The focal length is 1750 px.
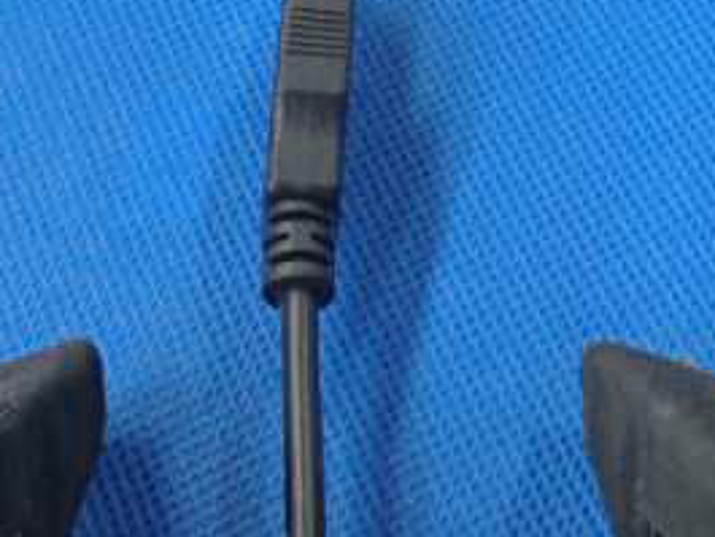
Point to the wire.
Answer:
(306, 419)

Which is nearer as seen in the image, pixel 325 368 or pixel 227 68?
pixel 325 368

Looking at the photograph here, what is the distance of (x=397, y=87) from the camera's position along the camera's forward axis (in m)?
0.193

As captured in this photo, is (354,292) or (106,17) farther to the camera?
(106,17)

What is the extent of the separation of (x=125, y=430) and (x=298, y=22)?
1.79 inches

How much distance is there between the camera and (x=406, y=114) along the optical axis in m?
0.191

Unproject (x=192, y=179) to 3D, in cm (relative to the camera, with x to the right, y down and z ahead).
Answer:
(-1.8, -0.9, 18.8)

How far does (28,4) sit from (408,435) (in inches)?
2.76

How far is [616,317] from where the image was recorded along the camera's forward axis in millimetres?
177

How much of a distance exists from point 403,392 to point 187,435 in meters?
0.022

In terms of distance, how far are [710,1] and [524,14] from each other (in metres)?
0.021

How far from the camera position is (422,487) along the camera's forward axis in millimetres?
167

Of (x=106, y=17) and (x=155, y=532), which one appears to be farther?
(x=106, y=17)

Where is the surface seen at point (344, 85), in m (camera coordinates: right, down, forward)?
(-0.001, -0.018, 0.177)

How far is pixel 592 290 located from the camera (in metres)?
0.179

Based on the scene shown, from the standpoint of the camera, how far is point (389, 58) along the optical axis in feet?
0.643

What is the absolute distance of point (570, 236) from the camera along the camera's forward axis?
0.182 metres

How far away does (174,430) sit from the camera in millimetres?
171
